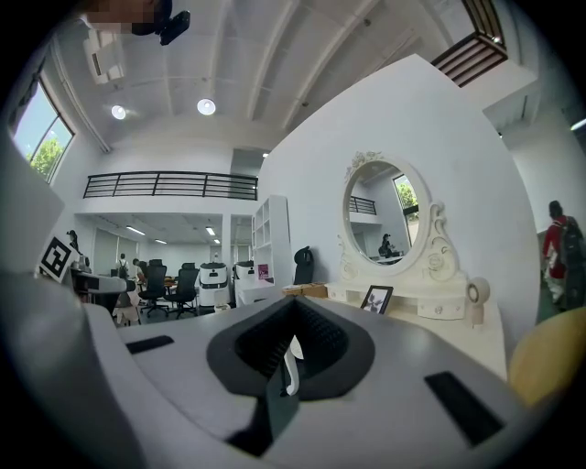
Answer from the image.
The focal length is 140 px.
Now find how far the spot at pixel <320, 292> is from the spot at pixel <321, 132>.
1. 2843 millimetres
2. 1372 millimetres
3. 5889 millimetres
2
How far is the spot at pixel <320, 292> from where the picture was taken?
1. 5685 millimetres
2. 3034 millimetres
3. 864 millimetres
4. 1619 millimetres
3
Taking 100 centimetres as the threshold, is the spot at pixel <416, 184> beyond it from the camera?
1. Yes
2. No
2
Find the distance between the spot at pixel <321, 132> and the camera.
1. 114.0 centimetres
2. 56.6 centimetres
1
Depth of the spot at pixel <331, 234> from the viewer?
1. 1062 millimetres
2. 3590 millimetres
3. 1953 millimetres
1
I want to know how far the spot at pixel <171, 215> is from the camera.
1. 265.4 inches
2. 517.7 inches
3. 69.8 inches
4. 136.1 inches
4
